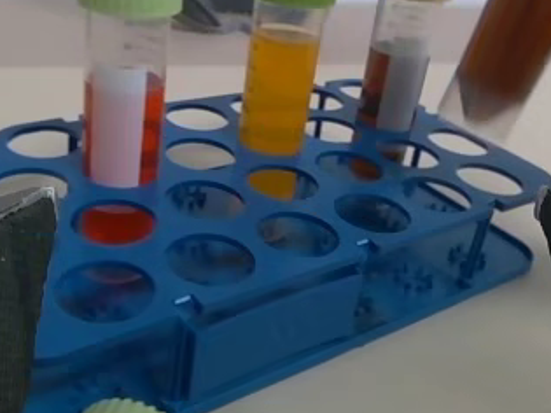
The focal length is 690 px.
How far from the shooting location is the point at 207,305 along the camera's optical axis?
0.193 metres

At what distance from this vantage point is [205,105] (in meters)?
0.315

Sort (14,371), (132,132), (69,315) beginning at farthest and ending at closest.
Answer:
(132,132) → (69,315) → (14,371)

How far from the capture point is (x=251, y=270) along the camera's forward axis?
215 millimetres

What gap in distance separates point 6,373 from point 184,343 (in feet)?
0.395

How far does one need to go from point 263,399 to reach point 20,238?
0.157m

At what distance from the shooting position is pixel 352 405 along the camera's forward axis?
0.233 metres

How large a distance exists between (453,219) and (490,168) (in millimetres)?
60

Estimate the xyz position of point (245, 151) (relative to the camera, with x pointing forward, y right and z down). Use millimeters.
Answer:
(281, -12, -22)

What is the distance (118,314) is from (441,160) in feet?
0.548

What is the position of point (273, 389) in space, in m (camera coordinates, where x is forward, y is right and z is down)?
(0.233, -0.001, 0.060)

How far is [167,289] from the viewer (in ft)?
0.638

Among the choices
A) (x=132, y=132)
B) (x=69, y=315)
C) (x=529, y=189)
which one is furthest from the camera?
(x=529, y=189)

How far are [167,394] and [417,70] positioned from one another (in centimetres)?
18.0

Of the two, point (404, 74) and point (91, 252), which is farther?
point (404, 74)

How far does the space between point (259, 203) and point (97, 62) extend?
74 mm

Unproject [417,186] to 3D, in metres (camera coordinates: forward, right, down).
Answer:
(0.284, 0.057, -0.008)

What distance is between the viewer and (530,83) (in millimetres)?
249

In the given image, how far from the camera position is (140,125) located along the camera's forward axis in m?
0.232

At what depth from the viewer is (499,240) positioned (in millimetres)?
333

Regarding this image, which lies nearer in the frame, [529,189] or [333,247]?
[333,247]

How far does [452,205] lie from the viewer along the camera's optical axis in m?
0.276
